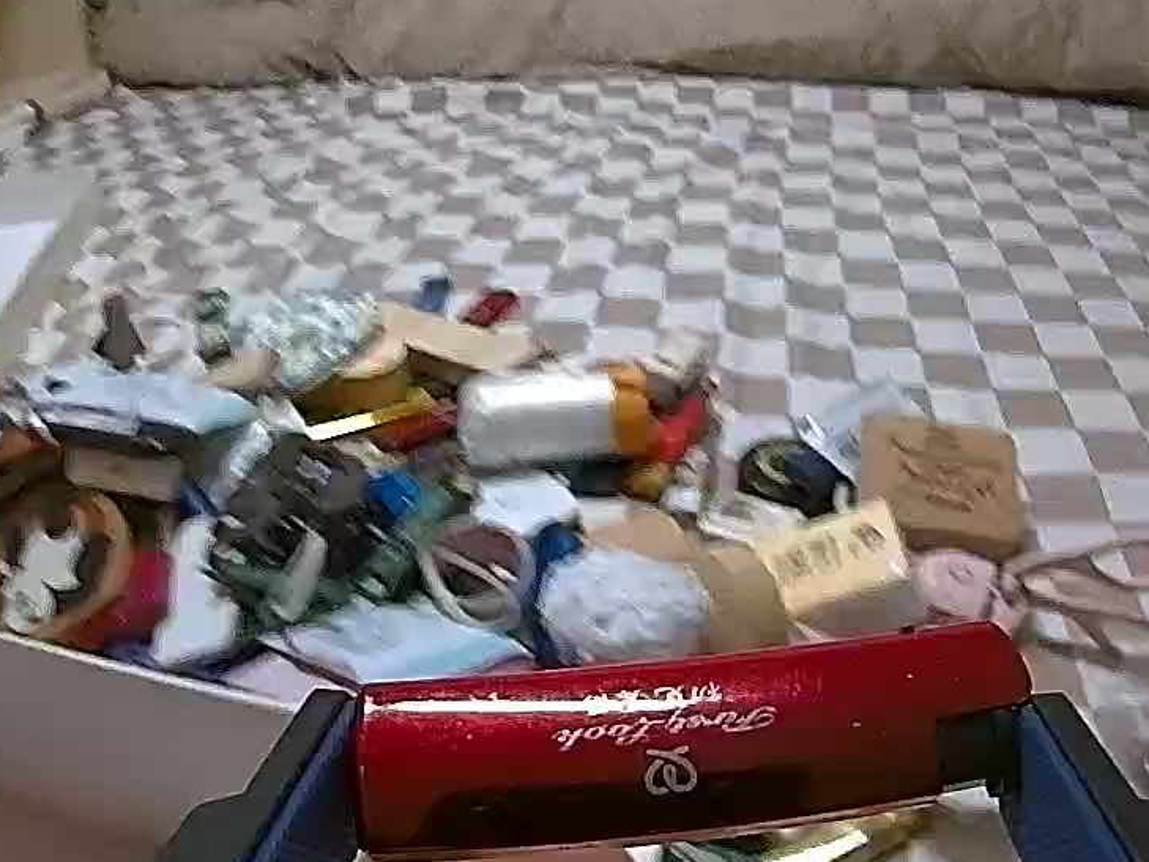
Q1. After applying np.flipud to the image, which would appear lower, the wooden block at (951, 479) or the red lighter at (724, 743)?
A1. the wooden block

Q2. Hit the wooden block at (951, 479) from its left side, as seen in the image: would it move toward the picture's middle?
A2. no

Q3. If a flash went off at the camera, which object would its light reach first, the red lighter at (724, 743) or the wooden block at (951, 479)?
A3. the red lighter

